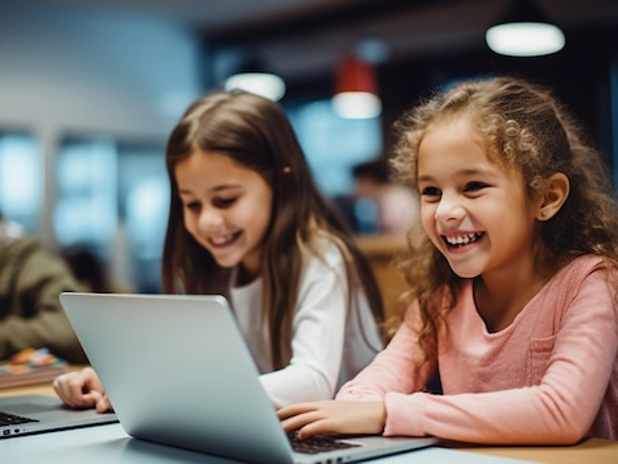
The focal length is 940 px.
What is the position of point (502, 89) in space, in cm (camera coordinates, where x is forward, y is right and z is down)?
(129, 26, -19)

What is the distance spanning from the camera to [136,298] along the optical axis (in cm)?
94

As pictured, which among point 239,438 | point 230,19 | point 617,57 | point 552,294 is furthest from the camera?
point 230,19

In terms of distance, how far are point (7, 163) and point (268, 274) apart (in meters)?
4.77

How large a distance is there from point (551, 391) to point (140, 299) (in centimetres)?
46

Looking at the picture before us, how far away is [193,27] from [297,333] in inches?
231

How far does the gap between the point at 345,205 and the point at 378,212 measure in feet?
0.70

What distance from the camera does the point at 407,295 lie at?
54.9 inches

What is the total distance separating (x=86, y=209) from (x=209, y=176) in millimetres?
4969

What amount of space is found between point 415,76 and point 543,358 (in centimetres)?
517

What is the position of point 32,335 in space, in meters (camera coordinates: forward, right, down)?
(1.99, -0.59, 0.22)

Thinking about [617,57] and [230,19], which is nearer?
[617,57]

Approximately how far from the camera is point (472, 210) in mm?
1195

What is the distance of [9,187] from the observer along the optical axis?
594cm

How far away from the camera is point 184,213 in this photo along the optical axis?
172 centimetres

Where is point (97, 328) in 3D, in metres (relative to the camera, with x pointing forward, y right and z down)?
(1.05, -0.24, 0.11)

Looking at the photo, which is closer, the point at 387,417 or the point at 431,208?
the point at 387,417

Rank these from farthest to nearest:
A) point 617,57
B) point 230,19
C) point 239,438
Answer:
point 230,19, point 617,57, point 239,438

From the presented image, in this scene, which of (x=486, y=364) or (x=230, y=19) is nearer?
(x=486, y=364)

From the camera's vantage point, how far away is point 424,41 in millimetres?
6080

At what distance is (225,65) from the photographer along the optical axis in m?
7.17

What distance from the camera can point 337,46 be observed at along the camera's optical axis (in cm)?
651

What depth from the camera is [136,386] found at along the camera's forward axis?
1040mm
